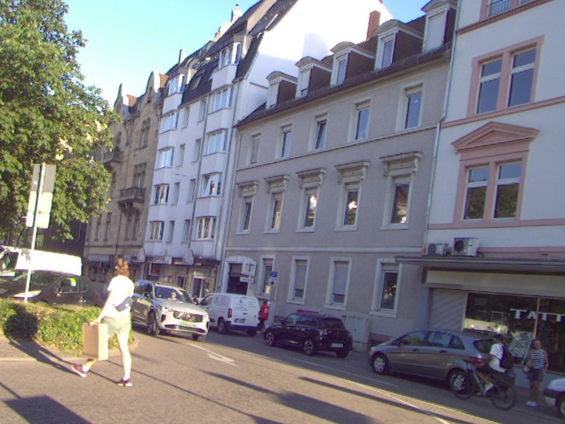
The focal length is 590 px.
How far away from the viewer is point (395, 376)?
62.0 ft

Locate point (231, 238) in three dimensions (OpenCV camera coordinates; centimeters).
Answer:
(-313, 153, 3621)

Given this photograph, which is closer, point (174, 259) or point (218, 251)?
point (218, 251)

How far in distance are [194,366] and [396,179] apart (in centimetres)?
1661

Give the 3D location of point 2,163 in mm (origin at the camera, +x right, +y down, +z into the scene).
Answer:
(-8696, -1529, 17584)

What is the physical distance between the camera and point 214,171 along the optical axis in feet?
126

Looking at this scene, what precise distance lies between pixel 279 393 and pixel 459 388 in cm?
721

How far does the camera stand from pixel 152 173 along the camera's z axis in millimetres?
48054

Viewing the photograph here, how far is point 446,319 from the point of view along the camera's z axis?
23.1m

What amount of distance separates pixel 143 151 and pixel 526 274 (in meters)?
36.3

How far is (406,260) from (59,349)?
49.8ft

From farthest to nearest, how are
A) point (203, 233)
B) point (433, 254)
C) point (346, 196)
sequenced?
point (203, 233)
point (346, 196)
point (433, 254)

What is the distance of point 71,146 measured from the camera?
1630cm

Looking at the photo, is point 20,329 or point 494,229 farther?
point 494,229

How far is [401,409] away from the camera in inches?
432

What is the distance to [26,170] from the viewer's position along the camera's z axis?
18.9m

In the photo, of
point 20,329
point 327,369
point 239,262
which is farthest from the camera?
point 239,262

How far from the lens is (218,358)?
14575 millimetres

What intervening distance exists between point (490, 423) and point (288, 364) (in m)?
6.35

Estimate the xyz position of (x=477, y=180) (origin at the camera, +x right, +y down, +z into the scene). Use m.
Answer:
(7.55, -1.11, 25.51)

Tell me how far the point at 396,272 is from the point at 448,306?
9.93 feet

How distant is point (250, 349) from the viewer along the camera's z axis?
67.9 ft

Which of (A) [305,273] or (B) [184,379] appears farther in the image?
(A) [305,273]
